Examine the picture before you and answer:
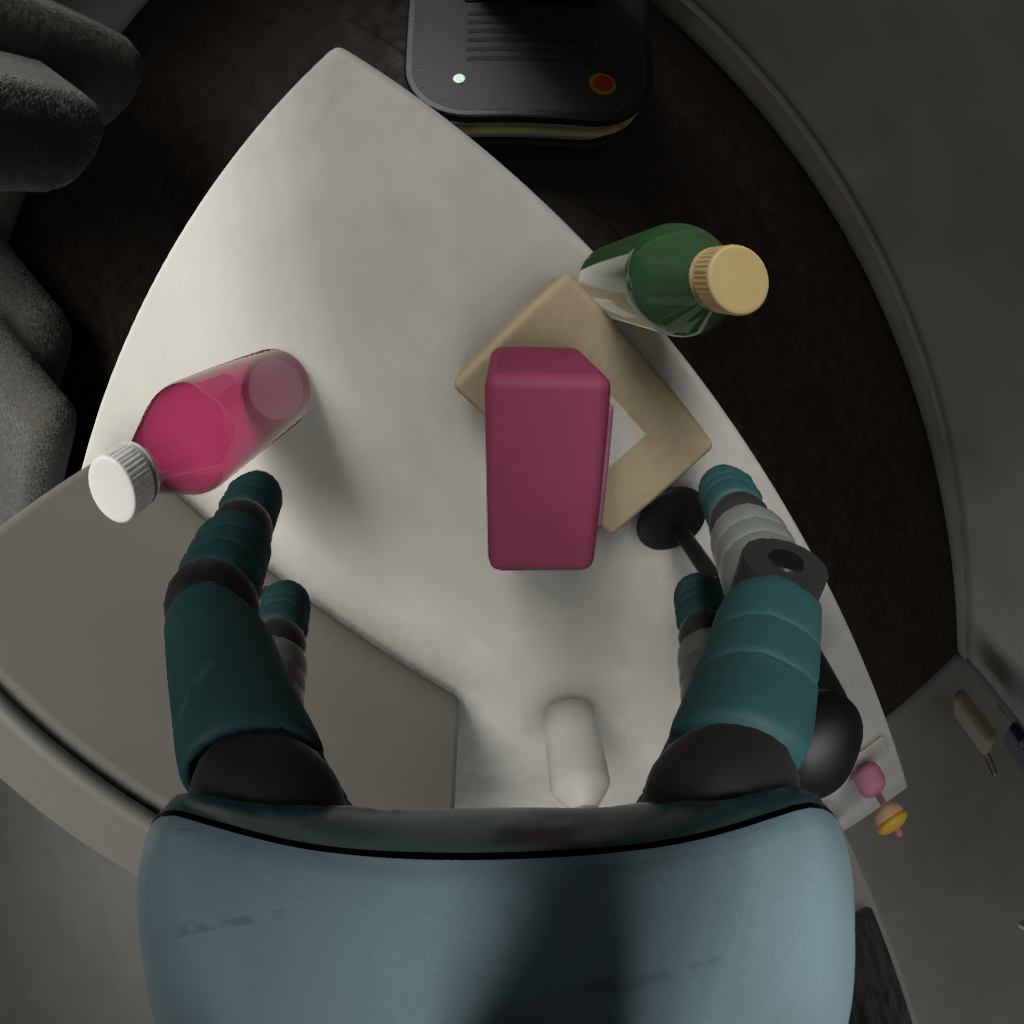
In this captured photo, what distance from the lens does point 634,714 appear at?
1.493 feet

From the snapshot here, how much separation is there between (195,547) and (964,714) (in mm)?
2724

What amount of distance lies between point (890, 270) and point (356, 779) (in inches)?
57.93

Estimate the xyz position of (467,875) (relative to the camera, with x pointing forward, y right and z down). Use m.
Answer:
(0.026, -0.003, 0.027)

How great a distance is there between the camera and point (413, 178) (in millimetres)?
225

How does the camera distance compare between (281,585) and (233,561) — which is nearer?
(233,561)

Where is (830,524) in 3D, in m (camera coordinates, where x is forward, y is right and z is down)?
(1.233, 1.040, 0.041)

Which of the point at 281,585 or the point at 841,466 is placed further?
the point at 841,466

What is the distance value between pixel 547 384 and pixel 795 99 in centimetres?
116.8

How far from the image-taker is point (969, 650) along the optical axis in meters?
1.587

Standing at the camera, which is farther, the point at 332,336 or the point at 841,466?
the point at 841,466

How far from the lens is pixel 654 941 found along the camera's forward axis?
0.020m

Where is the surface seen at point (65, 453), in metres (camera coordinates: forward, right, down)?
(0.623, -0.941, -0.123)

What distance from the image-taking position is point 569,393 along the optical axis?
16.4 centimetres

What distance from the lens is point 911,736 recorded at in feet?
5.567

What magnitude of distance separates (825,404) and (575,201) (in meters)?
0.865

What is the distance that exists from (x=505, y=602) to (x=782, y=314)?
1.064m

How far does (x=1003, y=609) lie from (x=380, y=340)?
7.779 ft

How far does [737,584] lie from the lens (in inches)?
2.84

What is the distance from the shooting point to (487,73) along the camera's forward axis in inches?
20.07

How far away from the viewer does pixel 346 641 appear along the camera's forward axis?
14.10 inches

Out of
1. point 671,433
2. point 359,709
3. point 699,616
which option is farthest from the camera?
point 359,709

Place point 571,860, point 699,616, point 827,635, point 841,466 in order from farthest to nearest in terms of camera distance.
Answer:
point 841,466 → point 827,635 → point 699,616 → point 571,860
